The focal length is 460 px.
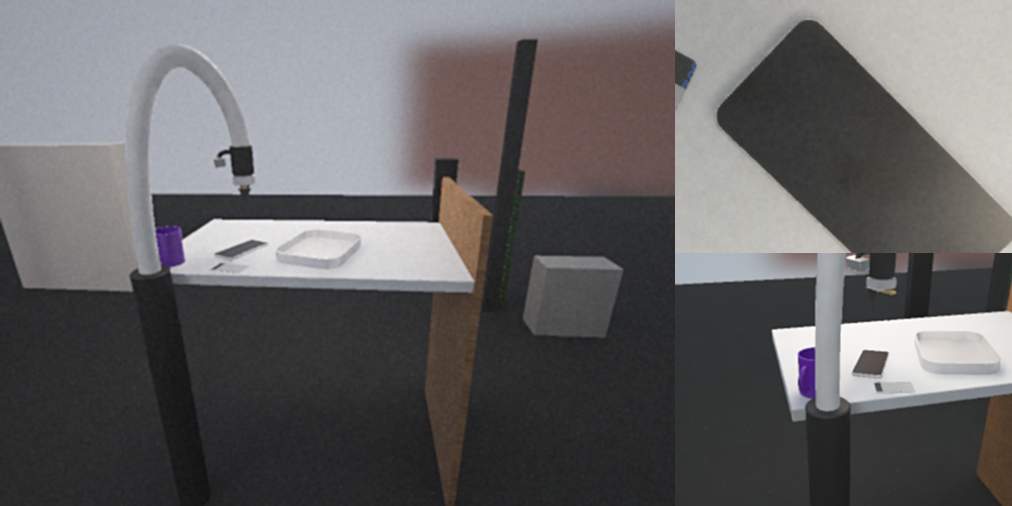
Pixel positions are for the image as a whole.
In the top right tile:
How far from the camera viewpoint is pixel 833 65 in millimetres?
229

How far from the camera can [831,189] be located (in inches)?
9.10

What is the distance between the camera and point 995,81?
0.23 metres

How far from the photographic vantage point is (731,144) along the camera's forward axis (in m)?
0.25

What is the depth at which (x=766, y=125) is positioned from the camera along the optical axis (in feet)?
0.77

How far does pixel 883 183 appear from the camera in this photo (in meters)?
0.23

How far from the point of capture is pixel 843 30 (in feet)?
0.77

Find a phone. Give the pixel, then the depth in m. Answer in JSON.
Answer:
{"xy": [865, 168], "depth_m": 0.228}

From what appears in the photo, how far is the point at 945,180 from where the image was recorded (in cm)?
22.3
